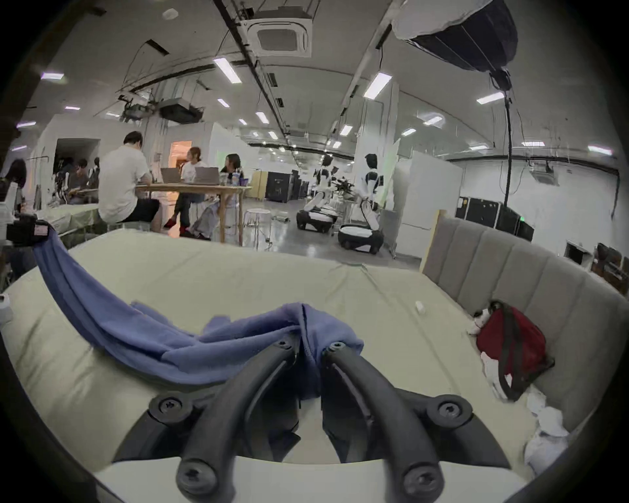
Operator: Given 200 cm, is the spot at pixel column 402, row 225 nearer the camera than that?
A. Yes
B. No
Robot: B
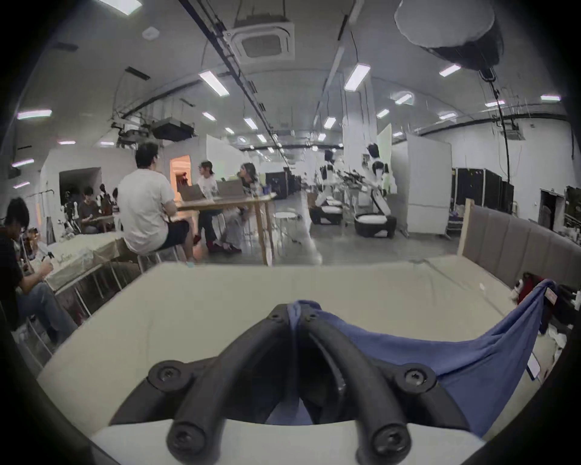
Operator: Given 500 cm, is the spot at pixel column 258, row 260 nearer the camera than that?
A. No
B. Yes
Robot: B
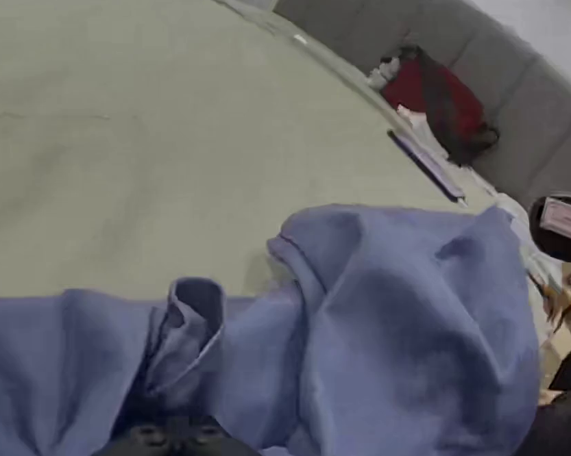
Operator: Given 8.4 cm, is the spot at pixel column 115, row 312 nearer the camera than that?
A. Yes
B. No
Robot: B
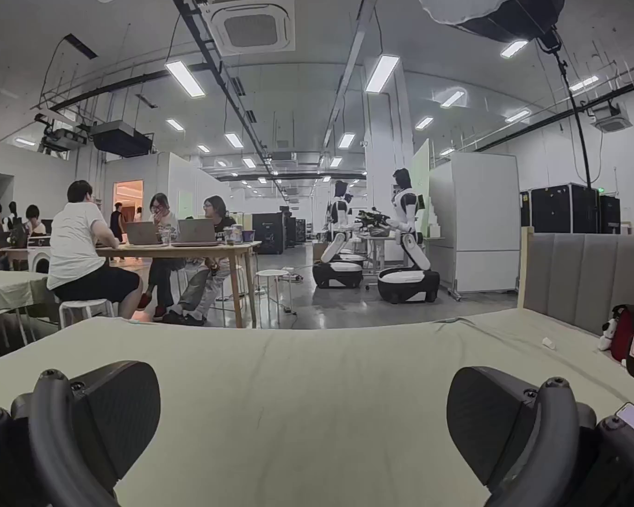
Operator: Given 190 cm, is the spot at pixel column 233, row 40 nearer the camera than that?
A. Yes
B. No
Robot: B
